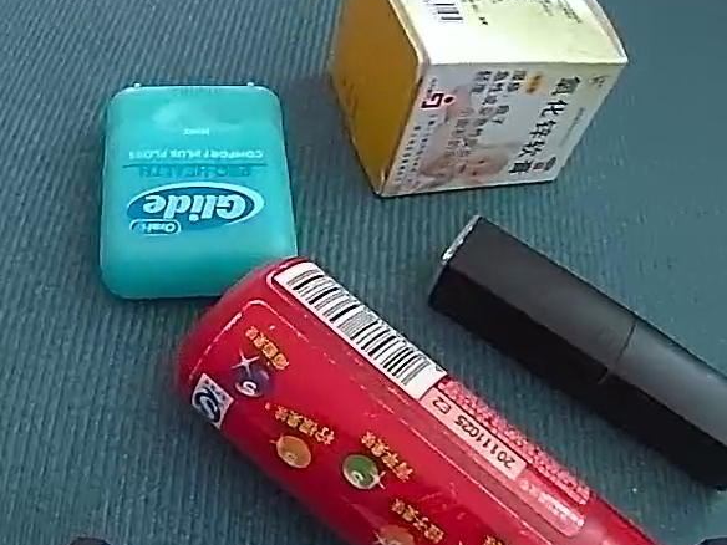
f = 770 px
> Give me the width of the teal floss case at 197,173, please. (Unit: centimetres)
3.8 centimetres
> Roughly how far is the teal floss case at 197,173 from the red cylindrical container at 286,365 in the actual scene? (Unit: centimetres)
5.0 centimetres
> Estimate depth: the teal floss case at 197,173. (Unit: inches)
5.8 inches
